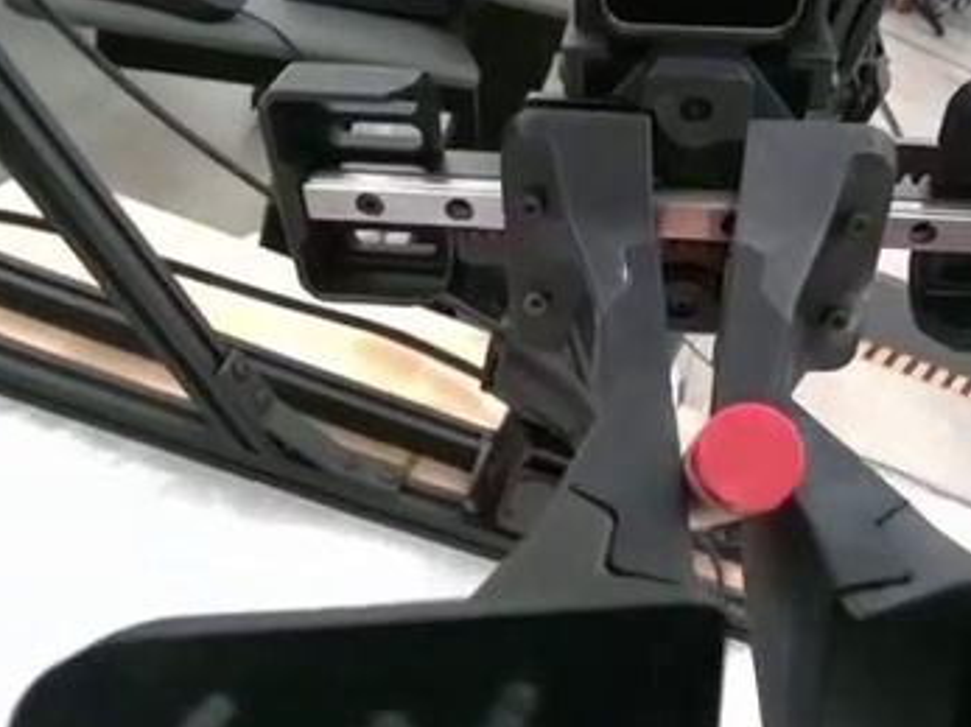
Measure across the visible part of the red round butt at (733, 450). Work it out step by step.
Physical size ≈ 1.1 cm
Edge pixels: (698, 433), (796, 482)
Apparent size = √((796 − 698)² + (482 − 433)²) = 110 px
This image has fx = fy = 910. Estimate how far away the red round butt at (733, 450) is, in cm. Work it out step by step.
Depth = focal length × physical size / apparent size = 910 × 1.1 / 110 = 9.1 cm
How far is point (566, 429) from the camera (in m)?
0.437
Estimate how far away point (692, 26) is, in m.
0.216
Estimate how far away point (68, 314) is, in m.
0.470
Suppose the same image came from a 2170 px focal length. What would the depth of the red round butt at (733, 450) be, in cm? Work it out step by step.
Depth = focal length × physical size / apparent size = 2170 × 1.1 / 110 = 21.7 cm
